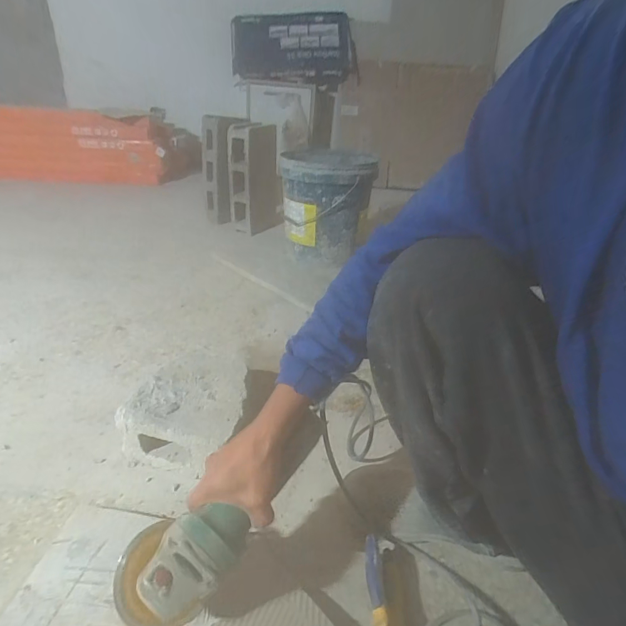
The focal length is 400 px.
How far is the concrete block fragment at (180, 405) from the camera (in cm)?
69.6
